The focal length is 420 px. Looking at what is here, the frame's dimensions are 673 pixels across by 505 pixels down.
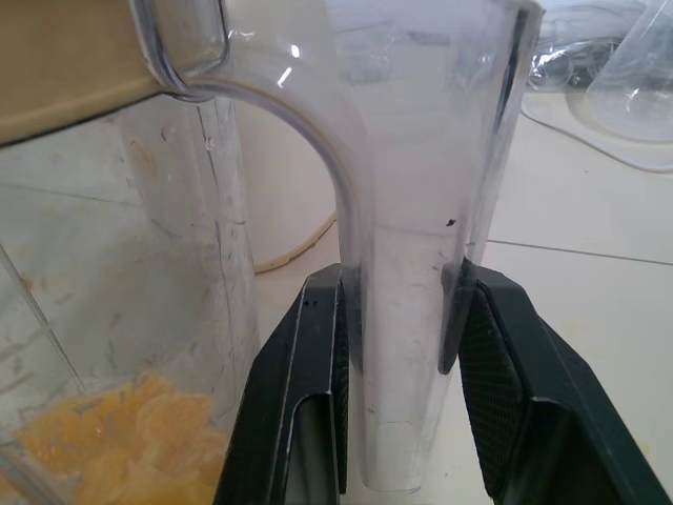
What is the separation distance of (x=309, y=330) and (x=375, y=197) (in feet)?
0.08

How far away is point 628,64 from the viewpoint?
14.98 inches

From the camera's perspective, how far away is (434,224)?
0.07 metres

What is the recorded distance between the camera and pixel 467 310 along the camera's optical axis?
81 millimetres

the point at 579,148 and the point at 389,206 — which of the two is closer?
the point at 389,206

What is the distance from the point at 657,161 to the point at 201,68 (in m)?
0.39

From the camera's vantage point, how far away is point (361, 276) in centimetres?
7.9

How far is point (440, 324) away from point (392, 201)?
2.7cm

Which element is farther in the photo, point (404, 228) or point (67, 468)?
point (67, 468)

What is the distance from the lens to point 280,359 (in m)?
0.07

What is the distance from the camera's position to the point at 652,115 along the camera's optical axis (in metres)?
0.37

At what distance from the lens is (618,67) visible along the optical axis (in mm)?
385

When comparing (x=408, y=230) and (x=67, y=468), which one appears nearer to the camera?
(x=408, y=230)

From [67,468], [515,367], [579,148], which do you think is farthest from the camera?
[579,148]

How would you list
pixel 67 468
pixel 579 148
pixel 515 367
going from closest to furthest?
1. pixel 515 367
2. pixel 67 468
3. pixel 579 148

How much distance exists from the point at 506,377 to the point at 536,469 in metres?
0.01

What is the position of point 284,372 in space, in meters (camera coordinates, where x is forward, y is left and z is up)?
(0.063, 0.007, -0.018)

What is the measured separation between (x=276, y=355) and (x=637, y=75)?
1.539 feet

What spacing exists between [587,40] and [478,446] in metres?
0.48

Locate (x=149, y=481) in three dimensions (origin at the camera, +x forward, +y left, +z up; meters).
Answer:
(0.106, 0.047, -0.059)

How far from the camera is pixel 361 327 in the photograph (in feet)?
0.28

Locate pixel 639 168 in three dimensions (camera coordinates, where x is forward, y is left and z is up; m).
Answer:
(0.325, -0.241, 0.065)

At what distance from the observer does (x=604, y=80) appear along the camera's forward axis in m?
0.40
